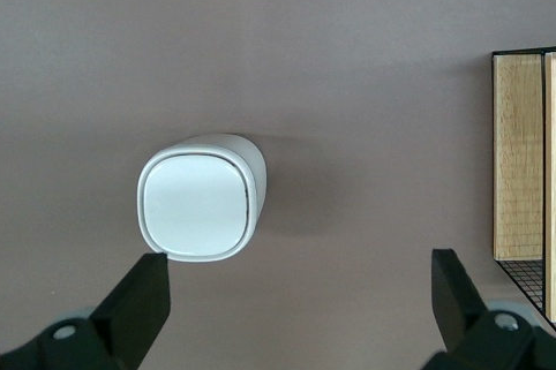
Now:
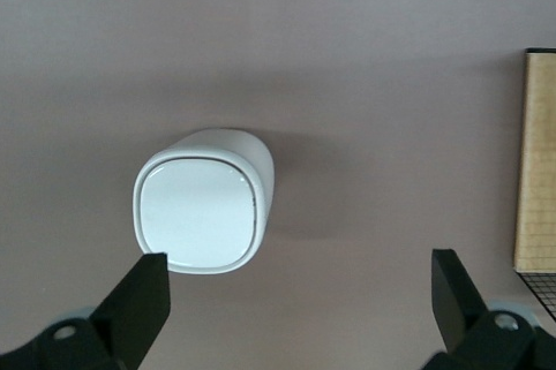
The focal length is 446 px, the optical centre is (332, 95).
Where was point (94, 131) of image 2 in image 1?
[99, 141]
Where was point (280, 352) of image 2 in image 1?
[277, 347]
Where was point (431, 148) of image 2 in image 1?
[411, 146]
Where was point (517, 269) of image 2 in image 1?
[496, 257]
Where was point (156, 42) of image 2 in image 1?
[156, 56]
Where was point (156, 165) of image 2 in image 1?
[157, 162]
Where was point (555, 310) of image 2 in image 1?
[530, 292]
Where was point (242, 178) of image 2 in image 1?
[235, 171]
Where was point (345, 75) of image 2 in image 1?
[328, 81]
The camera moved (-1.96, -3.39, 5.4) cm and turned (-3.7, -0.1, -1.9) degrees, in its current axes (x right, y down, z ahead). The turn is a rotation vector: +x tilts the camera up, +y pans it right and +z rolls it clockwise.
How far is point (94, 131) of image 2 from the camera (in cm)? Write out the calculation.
In image 1: (99, 141)
Lens distortion: small
With the camera's turn undone = (99, 141) rotated by (3.7, 0.1, 1.9) degrees = (100, 104)
Parallax in y = 104 - 131 = -27 px
Pixels from centre = 104 - 95 = 9 px
Depth = (focal length × move down - pixels from centre × move ahead) / parallax = (446 × (-3.39) - 9 × 5.4) / (-27) = (-1511.94 - 48.6) / (-27) = -1560.54 / (-27) = 57.8 cm
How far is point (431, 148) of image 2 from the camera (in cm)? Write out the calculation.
In image 1: (411, 146)
Lens distortion: small
With the camera's turn undone = (411, 146) rotated by (3.7, 0.1, 1.9) degrees = (410, 120)
Parallax in y = 120 - 148 = -28 px
Pixels from centre = 120 - 95 = 25 px
Depth = (focal length × move down - pixels from centre × move ahead) / parallax = (446 × (-3.39) - 25 × 5.4) / (-28) = (-1511.94 - 135) / (-28) = -1646.94 / (-28) = 58.8 cm
